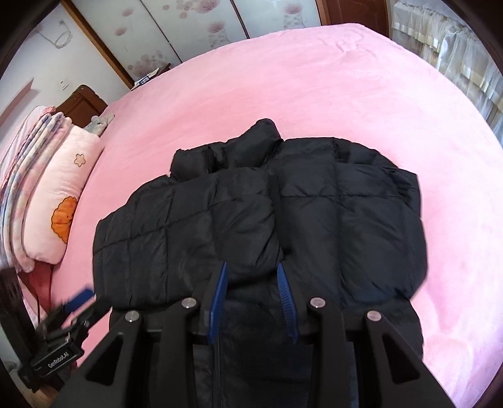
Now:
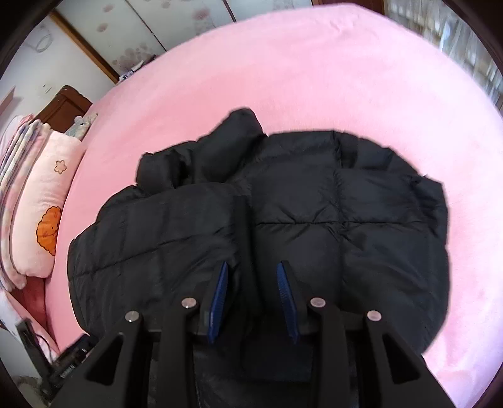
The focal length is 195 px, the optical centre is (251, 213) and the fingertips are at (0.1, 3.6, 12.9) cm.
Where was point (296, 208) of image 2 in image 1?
[307, 186]
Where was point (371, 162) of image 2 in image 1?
[360, 159]
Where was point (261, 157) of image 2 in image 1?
[280, 155]
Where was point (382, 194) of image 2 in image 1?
[367, 179]
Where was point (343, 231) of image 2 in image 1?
[339, 201]
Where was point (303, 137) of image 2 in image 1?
[311, 141]
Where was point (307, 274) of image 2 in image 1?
[315, 226]
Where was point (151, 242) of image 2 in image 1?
[202, 206]
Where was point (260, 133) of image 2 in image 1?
[279, 138]
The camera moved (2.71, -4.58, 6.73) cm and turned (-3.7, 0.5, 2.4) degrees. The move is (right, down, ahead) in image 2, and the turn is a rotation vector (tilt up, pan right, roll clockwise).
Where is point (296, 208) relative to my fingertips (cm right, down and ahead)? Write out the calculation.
Match in image 1: (307, 186)
Lens distortion: small
Corrected for the turn = (307, 186) rotated by (3.7, -0.5, -2.4) degrees = (304, 171)
Parallax in y = 171 - 208 = -37 px
Pixels from centre = 171 - 213 = -42 px
Depth = (focal length * move down - pixels from centre * move ahead) / parallax = (195 * (-4.58) - (-42) * 6.73) / (-37) = (-893.1 - (-282.66)) / (-37) = -610.44 / (-37) = 16.5 cm
Right of the camera = (x - centre x) * depth / focal length = (296 - 251) * 16.5 / 195 = 3.8 cm
Down from the camera = (y - centre y) * depth / focal length = (208 - 213) * 16.5 / 195 = -0.4 cm
From the fingertips = (right, down, depth) - fingertips = (3.8, -0.4, 16.5) - (0.1, 3.6, 12.9) = (3.7, -4.0, 3.6) cm
Between the fingers? no
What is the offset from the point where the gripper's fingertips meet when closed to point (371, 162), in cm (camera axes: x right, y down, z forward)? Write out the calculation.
Match in image 1: (360, 159)
Lens distortion: too large to triangulate
Depth by eye ~ 15.8 cm
Right of the camera ~ 11.7 cm
Down from the camera ~ -5.0 cm
From the fingertips = (right, down, depth) - fingertips = (11.7, -5.0, 15.8) - (0.1, 3.6, 12.9) = (11.6, -8.6, 2.9) cm
Between the fingers? no
